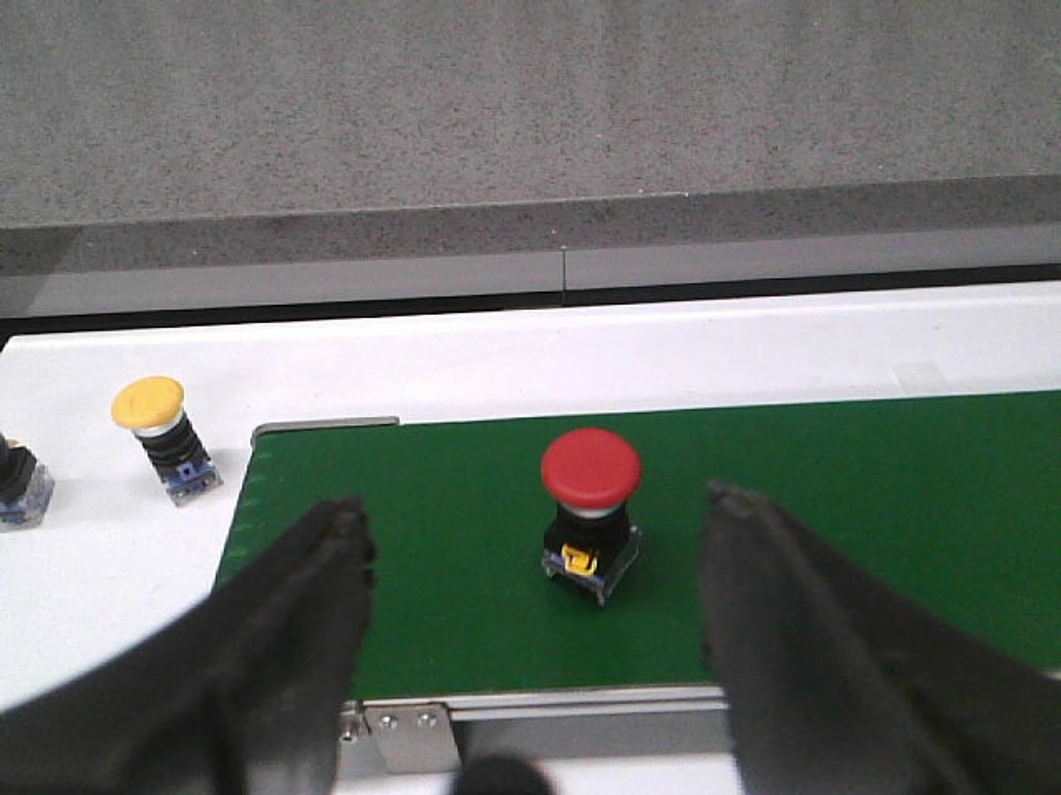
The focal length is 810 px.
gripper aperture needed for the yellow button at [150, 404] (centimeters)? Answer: 3.6 centimetres
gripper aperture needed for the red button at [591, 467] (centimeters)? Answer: 4.0 centimetres
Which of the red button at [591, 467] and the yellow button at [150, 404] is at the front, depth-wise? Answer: The red button
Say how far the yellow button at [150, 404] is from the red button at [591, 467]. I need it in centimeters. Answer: 25.9 centimetres
